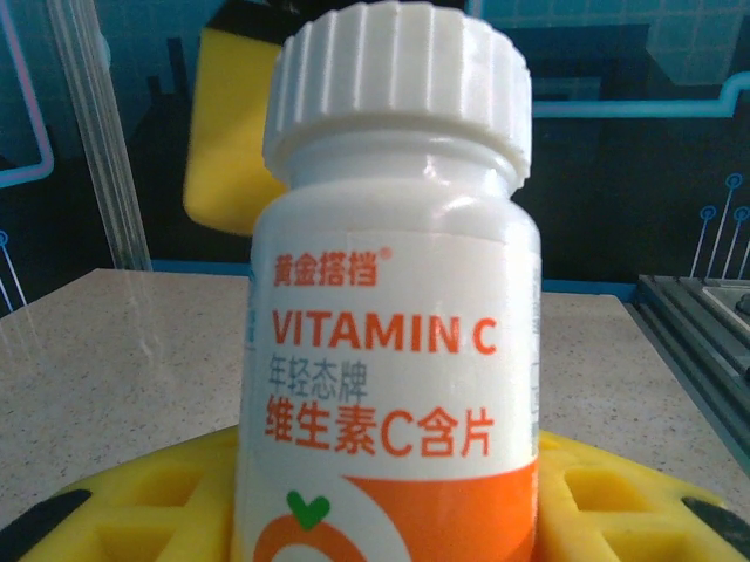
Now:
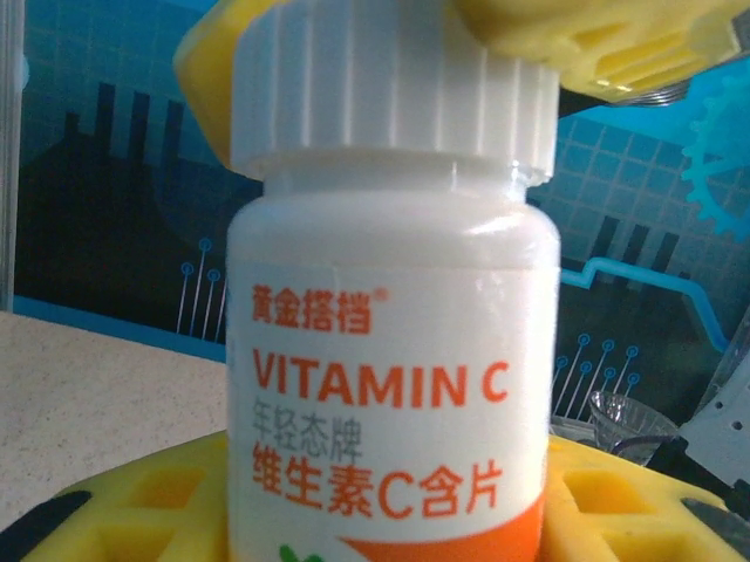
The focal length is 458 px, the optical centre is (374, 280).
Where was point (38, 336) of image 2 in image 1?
[174, 284]
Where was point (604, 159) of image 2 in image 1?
out of view
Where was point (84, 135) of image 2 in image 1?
[167, 95]
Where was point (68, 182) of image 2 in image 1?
[165, 144]
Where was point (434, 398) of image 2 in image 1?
moved
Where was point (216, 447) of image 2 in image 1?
on the gripper
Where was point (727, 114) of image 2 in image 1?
out of view
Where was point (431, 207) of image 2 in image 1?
moved
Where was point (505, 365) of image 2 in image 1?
moved
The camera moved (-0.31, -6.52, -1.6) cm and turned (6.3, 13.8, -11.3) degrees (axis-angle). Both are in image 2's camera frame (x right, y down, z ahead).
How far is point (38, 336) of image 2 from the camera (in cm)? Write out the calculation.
In image 1: (174, 284)
Lens distortion: small
With the camera's turn undone = (174, 284) rotated by (-6.3, -13.8, 11.3) degrees = (22, 281)
Shift in y = 281 − 336 = -55 px
Pixels from centre = 281 − 280 = 1 px
Depth = (focal length × move down − pixels from centre × move ahead) / shift = (458 × (-6.52) − 1 × (-1.6)) / (-55) = (-2986.16 − (-1.6)) / (-55) = -2984.56 / (-55) = 54.3 cm
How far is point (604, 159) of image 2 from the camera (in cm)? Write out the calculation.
In image 1: out of view, so can't triangulate
Estimated depth ≈ 57.3 cm
